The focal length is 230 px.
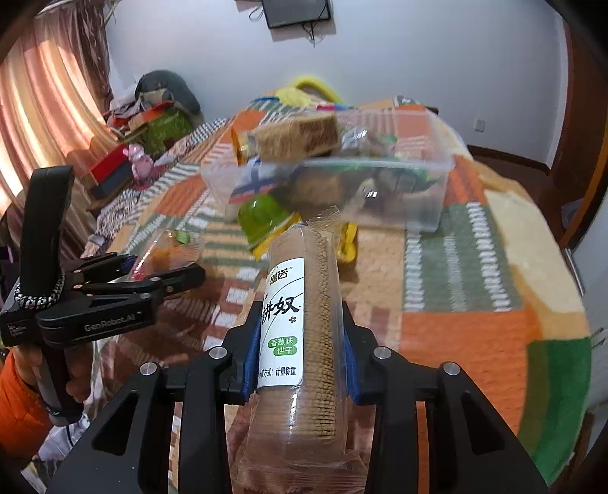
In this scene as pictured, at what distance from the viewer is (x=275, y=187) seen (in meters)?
0.219

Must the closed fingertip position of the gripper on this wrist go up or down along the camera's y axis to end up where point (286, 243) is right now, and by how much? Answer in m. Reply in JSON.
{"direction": "up", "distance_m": 0.041}

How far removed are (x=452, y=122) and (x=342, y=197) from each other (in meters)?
1.633

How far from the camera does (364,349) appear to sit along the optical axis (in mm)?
80

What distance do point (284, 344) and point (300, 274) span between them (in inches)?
1.26

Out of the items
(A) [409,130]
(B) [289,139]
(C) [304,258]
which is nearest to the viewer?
(C) [304,258]

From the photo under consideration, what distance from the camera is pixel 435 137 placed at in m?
0.184

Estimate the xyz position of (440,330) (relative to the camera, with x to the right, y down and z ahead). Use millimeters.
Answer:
(91, 49, 123)

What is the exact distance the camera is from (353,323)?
0.096m

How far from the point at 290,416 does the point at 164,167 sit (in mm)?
1137

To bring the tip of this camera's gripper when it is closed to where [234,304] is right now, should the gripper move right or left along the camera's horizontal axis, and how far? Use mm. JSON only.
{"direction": "left", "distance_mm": 52}

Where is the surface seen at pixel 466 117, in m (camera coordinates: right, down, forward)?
(1.153, -0.920, 1.087)

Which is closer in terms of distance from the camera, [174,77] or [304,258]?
[304,258]

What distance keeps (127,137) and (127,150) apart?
2.027 ft

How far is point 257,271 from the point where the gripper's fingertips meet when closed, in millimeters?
84

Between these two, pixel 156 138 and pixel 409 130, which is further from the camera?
pixel 156 138

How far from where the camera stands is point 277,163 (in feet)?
0.638

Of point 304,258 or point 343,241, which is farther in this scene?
point 343,241

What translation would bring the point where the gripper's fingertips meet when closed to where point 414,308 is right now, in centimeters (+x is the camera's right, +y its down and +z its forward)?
(7.8, 0.1, 1.3)

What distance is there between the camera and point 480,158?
1205 millimetres

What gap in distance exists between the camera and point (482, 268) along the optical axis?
14.2cm

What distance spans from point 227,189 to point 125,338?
194mm

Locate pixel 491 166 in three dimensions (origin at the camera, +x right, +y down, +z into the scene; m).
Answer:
(1.345, -0.599, 1.134)

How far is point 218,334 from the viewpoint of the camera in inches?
6.64

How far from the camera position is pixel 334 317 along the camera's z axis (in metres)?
0.093

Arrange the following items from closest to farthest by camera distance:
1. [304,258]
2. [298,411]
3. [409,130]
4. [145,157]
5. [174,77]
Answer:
1. [298,411]
2. [304,258]
3. [409,130]
4. [145,157]
5. [174,77]

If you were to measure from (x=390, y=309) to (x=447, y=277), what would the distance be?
0.181 ft
